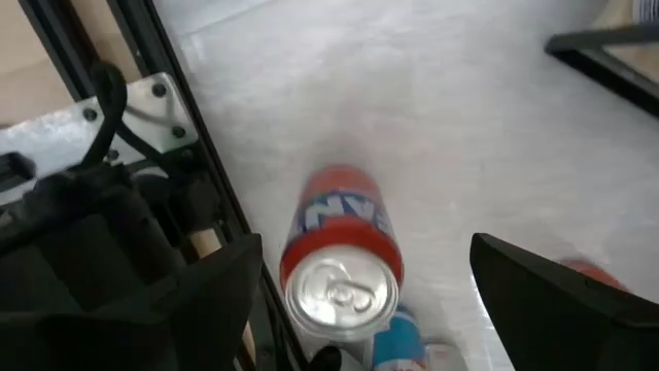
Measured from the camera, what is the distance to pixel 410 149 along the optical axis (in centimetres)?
25.9

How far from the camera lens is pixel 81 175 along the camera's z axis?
0.159 meters

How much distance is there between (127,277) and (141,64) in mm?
154

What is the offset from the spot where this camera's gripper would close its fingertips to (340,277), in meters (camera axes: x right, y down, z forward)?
(-0.006, 0.022, 0.045)

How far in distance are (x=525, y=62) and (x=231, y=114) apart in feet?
0.712

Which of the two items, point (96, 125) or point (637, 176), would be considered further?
point (637, 176)

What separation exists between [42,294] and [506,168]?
28.5 centimetres

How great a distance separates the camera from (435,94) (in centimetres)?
24.3

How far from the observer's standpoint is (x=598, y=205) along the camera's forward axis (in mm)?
272

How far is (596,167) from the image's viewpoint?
260 millimetres

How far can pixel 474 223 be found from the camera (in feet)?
0.919

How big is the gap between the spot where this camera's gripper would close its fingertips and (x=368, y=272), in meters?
0.048

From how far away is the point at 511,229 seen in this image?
281 mm

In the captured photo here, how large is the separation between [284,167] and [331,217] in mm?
111

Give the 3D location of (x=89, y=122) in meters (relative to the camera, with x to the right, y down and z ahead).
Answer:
(-0.170, -0.047, 0.231)

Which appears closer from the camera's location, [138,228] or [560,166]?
[138,228]

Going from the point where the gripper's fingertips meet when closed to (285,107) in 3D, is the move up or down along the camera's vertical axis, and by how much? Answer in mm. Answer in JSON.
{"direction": "up", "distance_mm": 80}

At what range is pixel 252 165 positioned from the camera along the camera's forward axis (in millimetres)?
265

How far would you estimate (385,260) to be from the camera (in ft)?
0.505

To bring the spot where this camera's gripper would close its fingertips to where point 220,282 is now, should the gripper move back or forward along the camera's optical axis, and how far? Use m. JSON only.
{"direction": "back", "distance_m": 0.032}

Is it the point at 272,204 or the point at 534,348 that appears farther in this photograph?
the point at 272,204

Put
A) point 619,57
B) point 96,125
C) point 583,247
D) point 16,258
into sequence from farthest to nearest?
point 583,247 > point 96,125 > point 619,57 > point 16,258

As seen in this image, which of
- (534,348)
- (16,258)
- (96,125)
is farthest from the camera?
(96,125)

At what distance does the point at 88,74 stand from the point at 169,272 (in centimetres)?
16.2

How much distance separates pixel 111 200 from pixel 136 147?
0.339 feet

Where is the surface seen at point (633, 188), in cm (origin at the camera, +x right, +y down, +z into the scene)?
(24.3, -0.1, 26.6)

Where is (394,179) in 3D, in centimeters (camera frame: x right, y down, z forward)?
(5.0, -0.7, 26.8)
